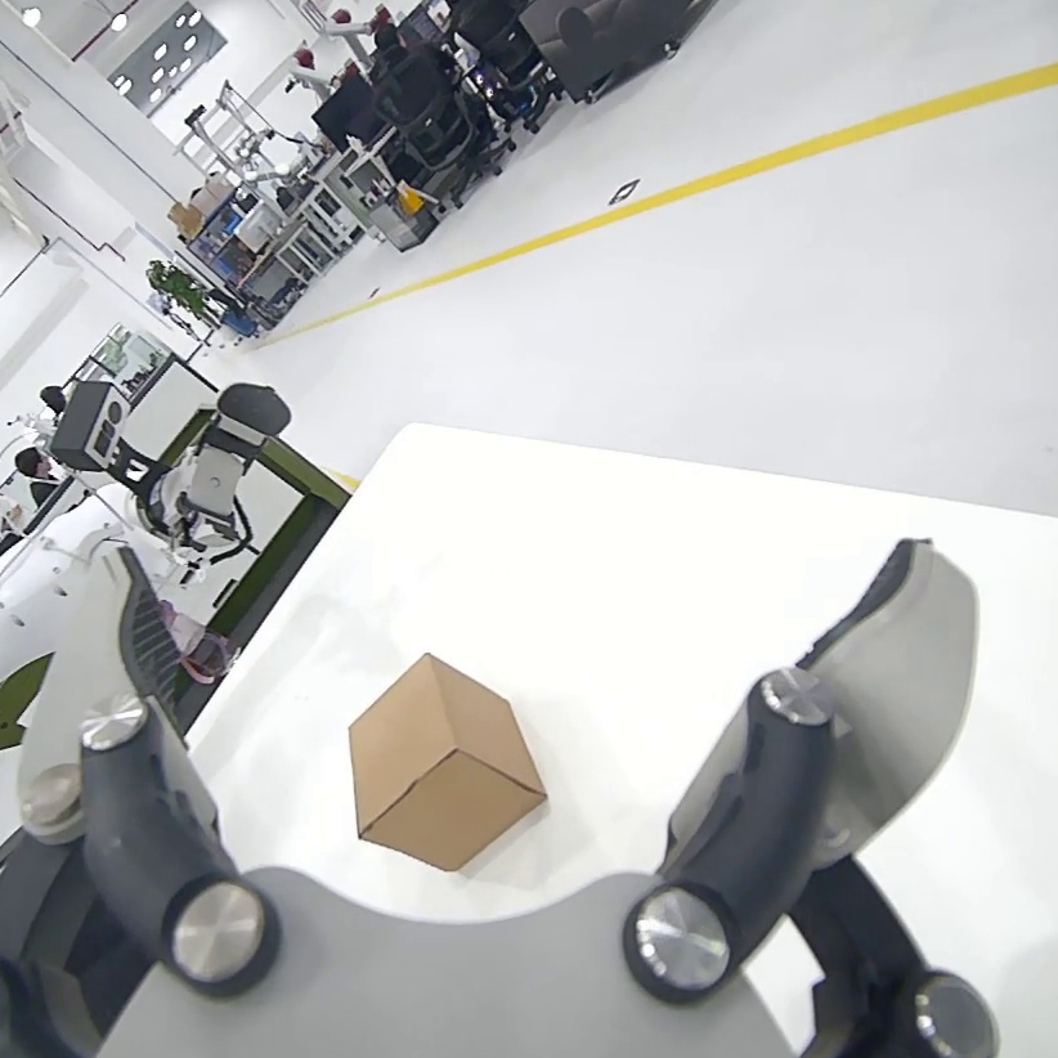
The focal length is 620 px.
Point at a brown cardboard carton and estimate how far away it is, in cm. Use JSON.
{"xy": [447, 775], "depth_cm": 34.3}
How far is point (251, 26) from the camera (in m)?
6.39
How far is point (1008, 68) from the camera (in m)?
1.35
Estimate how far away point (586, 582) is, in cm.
45.2
